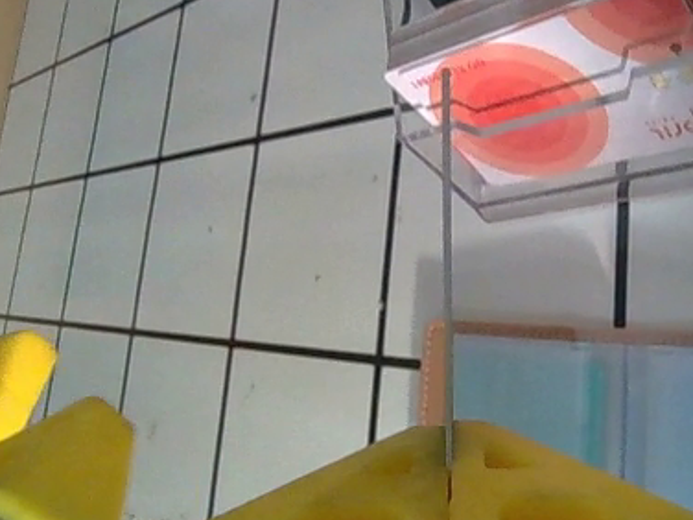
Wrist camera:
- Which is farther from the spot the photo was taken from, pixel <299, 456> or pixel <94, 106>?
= pixel <94, 106>
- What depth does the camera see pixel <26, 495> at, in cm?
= 16.1
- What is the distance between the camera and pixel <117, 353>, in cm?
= 44.2
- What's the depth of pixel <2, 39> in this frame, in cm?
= 75.8
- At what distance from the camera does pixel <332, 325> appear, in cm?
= 30.6
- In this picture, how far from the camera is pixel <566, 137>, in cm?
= 20.6
